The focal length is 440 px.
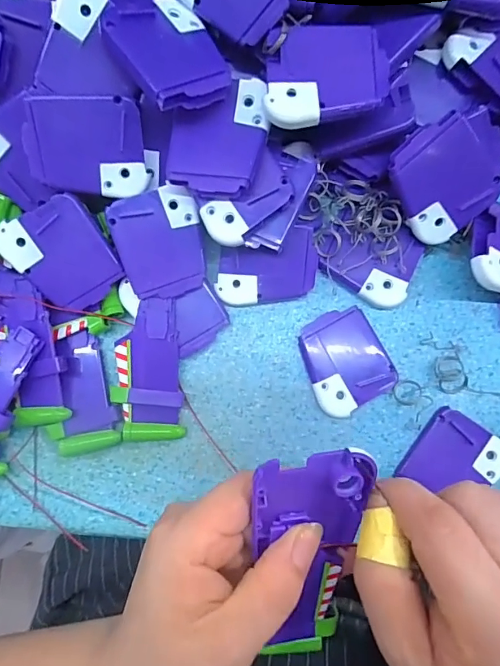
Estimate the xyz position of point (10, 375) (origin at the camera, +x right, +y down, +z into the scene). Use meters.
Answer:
(-0.141, 0.025, 0.259)

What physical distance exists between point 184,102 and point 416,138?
12.4 cm

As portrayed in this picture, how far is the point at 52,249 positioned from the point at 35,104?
0.074 meters

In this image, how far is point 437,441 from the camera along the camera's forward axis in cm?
27.8

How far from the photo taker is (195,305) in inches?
10.95

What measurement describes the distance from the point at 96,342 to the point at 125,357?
0.028 m

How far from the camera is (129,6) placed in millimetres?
223

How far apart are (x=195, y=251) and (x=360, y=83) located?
0.405 ft

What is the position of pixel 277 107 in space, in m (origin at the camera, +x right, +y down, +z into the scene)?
(0.013, -0.112, 0.222)

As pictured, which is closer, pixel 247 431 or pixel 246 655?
pixel 246 655

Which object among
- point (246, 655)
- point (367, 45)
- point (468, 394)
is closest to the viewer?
point (246, 655)

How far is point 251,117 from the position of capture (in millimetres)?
233

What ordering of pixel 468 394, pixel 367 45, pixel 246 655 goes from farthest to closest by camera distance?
pixel 468 394
pixel 367 45
pixel 246 655

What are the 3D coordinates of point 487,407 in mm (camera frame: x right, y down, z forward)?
(150, 47, 279)

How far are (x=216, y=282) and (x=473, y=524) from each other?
18.6 cm

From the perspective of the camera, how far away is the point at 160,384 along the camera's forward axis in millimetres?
276

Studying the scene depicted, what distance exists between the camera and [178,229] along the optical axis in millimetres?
261

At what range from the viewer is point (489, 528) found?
6.24 inches

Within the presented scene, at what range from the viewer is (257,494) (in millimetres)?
177

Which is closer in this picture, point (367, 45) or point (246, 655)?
point (246, 655)

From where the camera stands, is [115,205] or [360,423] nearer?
[115,205]

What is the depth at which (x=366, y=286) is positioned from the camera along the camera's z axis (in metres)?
0.279

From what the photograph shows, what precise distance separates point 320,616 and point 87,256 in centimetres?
23.1
